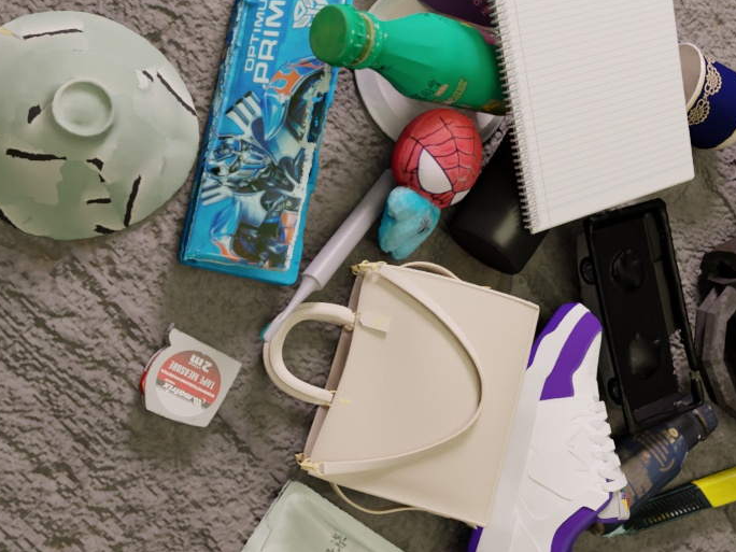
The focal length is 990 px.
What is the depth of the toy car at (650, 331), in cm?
88.3
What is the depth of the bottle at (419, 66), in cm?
76.8
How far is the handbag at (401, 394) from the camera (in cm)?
77.1
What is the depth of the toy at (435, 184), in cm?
79.5
